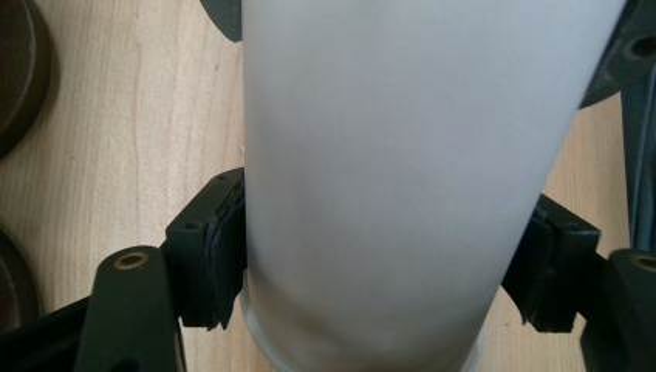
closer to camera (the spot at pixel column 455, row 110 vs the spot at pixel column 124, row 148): the spot at pixel column 455, row 110
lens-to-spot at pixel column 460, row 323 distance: 0.057 m
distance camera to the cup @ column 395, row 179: 0.042 m
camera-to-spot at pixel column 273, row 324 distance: 0.066 m
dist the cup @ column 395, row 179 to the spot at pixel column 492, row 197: 0.014 m
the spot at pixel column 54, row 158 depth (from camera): 0.134 m
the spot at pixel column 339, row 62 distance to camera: 0.039 m
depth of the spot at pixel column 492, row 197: 0.045 m
